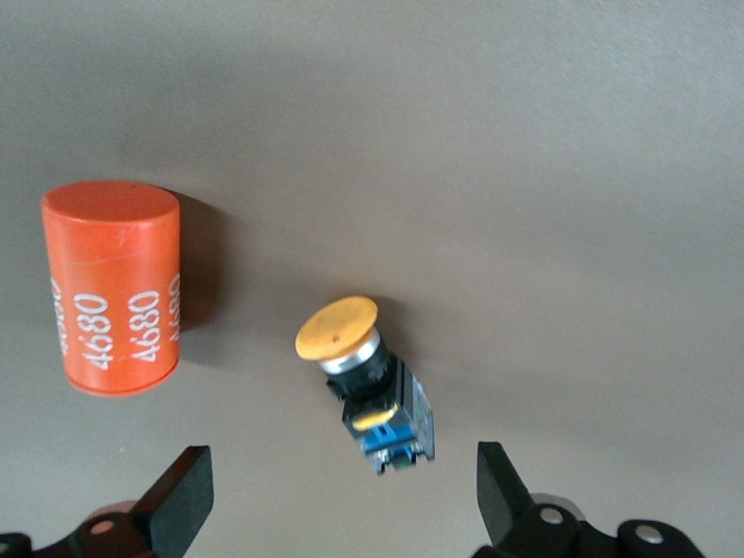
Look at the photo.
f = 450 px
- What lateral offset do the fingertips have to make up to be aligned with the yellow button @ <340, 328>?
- 0.5 cm left
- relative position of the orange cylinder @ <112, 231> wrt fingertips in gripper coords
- 8.3 cm left / 8.1 cm up / 0.1 cm forward
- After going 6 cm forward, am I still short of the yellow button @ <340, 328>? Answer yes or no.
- No
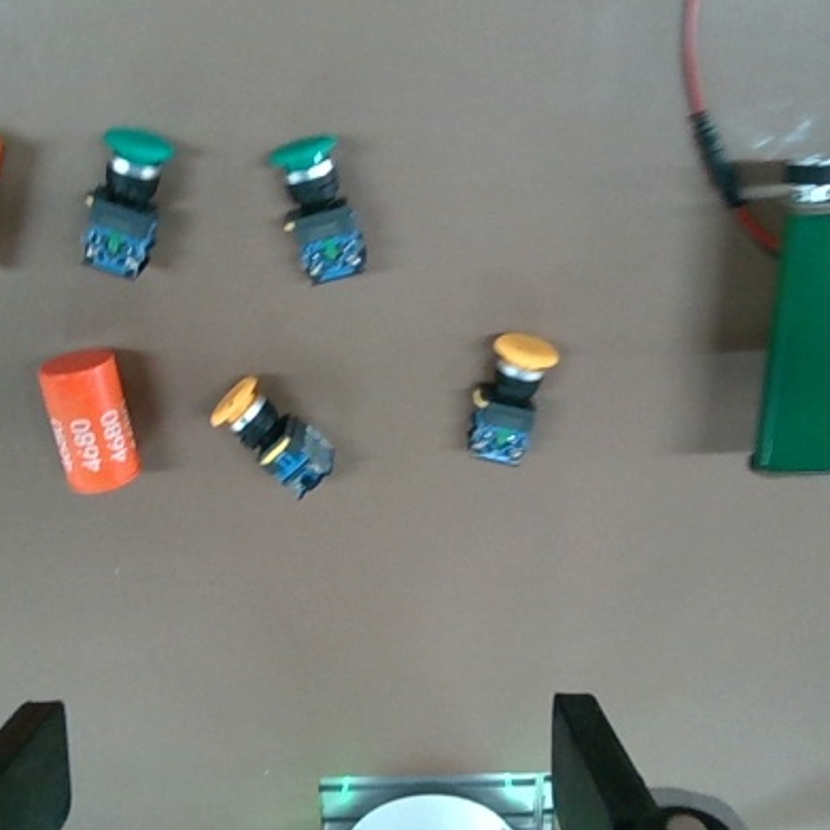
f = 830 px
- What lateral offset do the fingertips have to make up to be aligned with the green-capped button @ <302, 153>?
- 2.5 cm left
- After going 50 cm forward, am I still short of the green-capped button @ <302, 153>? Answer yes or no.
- No
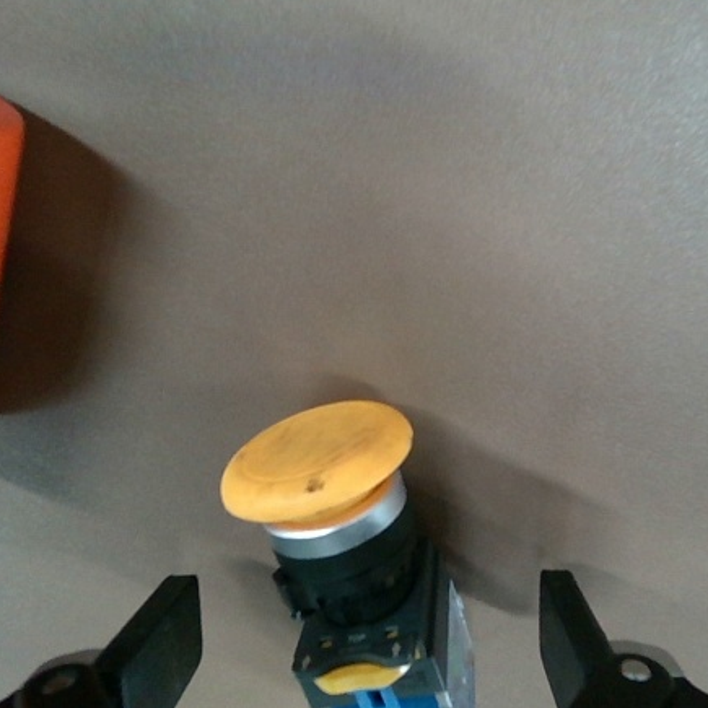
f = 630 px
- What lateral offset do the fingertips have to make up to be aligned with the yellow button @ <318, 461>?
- 0.7 cm left
